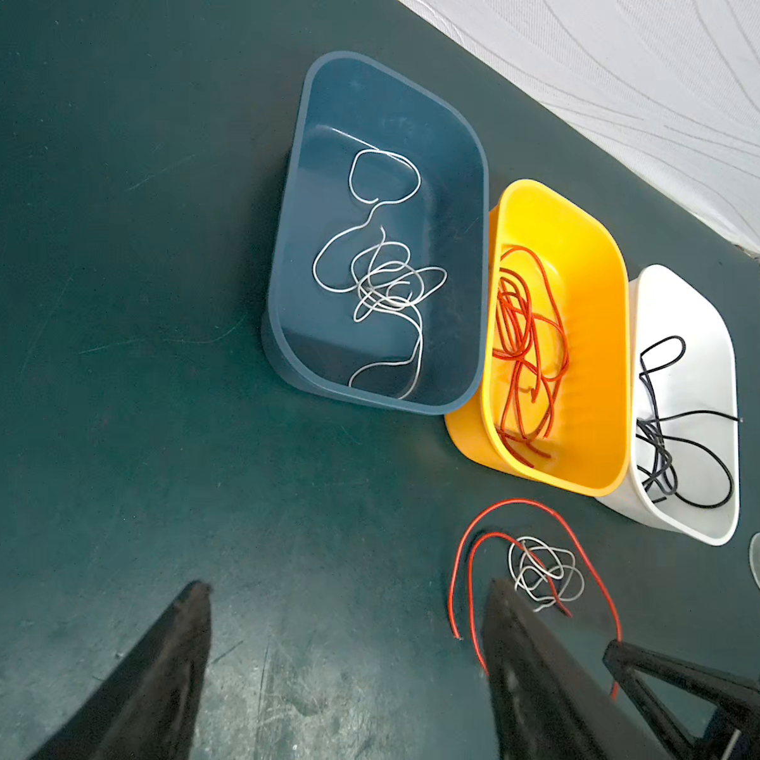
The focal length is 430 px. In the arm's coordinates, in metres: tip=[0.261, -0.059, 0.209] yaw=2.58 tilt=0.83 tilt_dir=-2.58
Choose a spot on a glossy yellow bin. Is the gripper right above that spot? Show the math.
Glossy yellow bin: at (539, 220)
Going straight down, the gripper lands at: (211, 530)
Offset right in the picture ~ 0.277 m
Offset up in the picture ~ 0.257 m
Picture right, in the arm's axes = (cos(yaw), sin(yaw)) = (cos(2.58), sin(2.58)) = (-0.846, 0.533)
Picture up, in the arm's axes = (-sin(yaw), cos(yaw)) = (-0.533, -0.846)
Move = offset right * picture right + offset up * picture up = 0.277 * (-0.846, 0.533) + 0.257 * (-0.533, -0.846) = (-0.371, -0.070) m
New position = tip + move = (0.261, -0.059) + (-0.371, -0.070) = (-0.110, -0.129) m
Distance to move = sqrt((-0.371)**2 + (-0.070)**2) = 0.378 m
Lined up (within 0.02 m)? 0.378 >= 0.02, so no
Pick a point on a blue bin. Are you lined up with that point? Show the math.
Blue bin: at (362, 104)
Going straight down, the gripper lands at: (211, 530)
Offset right in the picture ~ 0.088 m
Offset up in the picture ~ 0.306 m
Picture right, in the arm's axes = (cos(yaw), sin(yaw)) = (cos(2.58), sin(2.58)) = (-0.846, 0.533)
Picture up, in the arm's axes = (-sin(yaw), cos(yaw)) = (-0.533, -0.846)
Move = offset right * picture right + offset up * picture up = 0.088 * (-0.846, 0.533) + 0.306 * (-0.533, -0.846) = (-0.238, -0.212) m
New position = tip + move = (0.261, -0.059) + (-0.238, -0.212) = (0.023, -0.271) m
Distance to move = sqrt((-0.238)**2 + (-0.212)**2) = 0.319 m
Lined up (within 0.02 m)? 0.319 >= 0.02, so no
